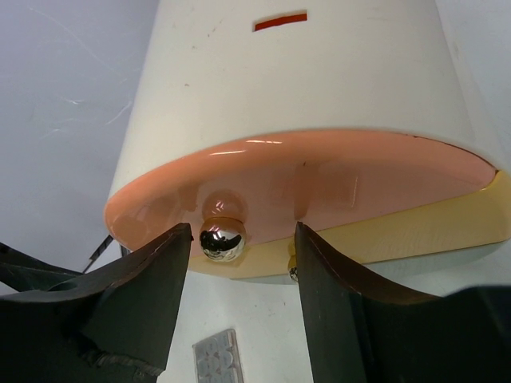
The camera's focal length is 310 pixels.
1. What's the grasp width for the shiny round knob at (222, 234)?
Around 2.1 centimetres
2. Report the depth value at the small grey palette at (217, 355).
Around 38.8 centimetres
